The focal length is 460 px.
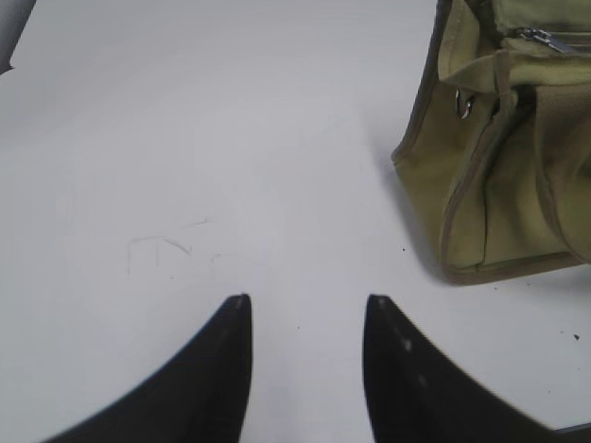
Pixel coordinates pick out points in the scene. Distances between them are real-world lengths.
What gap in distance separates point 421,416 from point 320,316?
0.320m

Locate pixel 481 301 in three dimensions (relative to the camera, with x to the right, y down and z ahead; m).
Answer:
(0.156, 0.067, 0.393)

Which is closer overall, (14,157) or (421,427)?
(421,427)

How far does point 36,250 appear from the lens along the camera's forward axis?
1.456ft

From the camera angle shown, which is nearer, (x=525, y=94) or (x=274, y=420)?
(x=525, y=94)

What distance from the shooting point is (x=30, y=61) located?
0.665 meters

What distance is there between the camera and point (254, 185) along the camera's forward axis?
490 mm

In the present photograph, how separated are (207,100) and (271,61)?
0.390 ft

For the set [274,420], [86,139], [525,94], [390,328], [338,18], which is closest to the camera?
[390,328]

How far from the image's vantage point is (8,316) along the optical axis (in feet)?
1.307

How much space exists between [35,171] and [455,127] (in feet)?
1.435

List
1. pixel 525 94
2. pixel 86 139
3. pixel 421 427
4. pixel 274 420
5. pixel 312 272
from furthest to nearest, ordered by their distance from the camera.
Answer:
1. pixel 86 139
2. pixel 312 272
3. pixel 274 420
4. pixel 525 94
5. pixel 421 427

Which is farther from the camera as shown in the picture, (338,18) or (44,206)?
(338,18)

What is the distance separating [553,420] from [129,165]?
1.495ft

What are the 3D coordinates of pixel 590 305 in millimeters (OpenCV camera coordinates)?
(243, 69, 388)

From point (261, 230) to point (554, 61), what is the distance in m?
0.277

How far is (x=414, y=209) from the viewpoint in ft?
1.450

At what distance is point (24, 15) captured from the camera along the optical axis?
0.760 m

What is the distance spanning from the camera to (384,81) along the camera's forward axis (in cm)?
60.8

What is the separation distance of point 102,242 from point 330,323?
230 millimetres

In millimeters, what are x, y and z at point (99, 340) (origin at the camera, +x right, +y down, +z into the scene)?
(-158, 96, 382)

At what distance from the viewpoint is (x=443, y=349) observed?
0.366m

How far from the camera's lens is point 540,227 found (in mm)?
373
